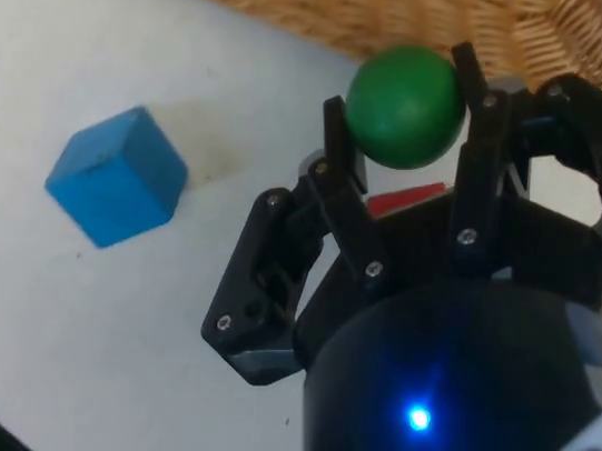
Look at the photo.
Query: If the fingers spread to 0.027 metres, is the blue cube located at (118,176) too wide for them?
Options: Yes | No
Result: Yes
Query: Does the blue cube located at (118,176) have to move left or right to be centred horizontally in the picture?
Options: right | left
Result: right
